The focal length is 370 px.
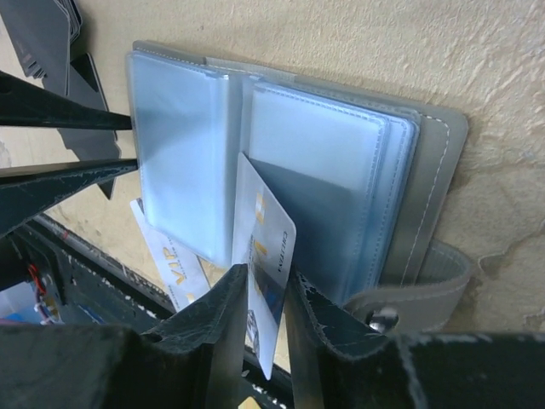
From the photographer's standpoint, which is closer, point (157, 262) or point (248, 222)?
point (248, 222)

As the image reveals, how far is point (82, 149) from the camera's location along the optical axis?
0.269 metres

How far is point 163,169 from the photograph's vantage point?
0.182 meters

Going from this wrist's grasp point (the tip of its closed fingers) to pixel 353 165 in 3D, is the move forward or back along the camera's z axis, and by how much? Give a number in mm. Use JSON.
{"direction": "back", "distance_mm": 29}

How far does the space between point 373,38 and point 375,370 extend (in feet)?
0.330

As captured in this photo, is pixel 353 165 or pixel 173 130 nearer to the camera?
pixel 353 165

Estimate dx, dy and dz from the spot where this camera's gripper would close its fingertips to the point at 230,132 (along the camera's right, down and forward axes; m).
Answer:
(-0.014, -0.057, 0.001)

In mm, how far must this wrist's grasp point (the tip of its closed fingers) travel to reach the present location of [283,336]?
61

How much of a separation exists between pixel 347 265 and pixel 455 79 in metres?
0.068

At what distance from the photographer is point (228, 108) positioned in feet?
0.471

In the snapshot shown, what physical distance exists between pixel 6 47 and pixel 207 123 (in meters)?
0.262

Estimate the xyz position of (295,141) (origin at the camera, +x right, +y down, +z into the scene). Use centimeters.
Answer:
(0.8, -2.2, 13.0)

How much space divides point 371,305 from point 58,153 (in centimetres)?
29.2

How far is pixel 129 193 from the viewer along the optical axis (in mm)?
249

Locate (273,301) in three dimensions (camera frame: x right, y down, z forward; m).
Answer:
(0.000, 0.036, 0.137)

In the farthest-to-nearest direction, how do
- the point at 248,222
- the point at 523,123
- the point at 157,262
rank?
the point at 157,262 > the point at 248,222 > the point at 523,123

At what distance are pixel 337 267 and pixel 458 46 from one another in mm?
80

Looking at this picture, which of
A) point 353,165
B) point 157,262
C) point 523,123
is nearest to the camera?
point 523,123

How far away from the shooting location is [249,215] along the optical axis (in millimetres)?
155

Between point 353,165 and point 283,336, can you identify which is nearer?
point 353,165

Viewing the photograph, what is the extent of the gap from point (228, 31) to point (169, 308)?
201 millimetres

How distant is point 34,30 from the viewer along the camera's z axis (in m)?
0.230

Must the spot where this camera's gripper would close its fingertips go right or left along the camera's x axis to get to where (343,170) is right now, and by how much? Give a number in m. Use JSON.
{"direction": "right", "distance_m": 0.026}

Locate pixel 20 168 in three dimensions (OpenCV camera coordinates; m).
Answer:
(-0.107, -0.015, 0.154)

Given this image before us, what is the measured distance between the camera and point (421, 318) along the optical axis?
0.121 metres

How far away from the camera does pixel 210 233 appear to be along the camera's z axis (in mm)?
179

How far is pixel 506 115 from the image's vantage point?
97 mm
